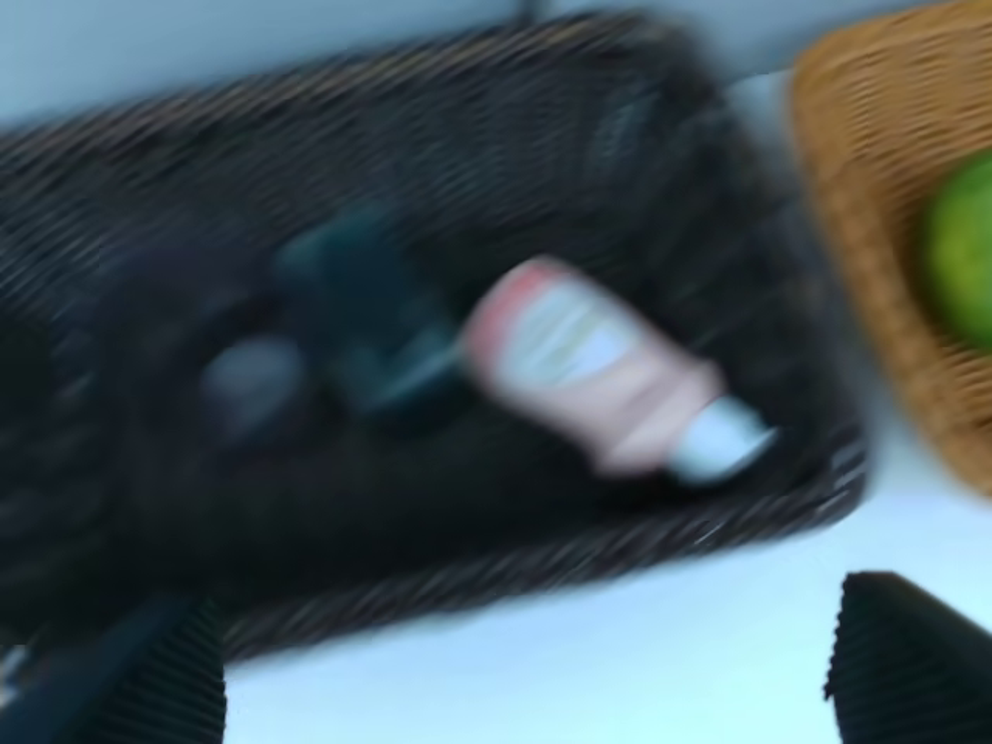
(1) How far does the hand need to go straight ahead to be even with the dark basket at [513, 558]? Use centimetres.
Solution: About 13 centimetres, forward only.
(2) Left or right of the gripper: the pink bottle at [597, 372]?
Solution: Hmm, right.
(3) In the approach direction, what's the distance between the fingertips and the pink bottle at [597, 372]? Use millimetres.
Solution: 207 millimetres or so.
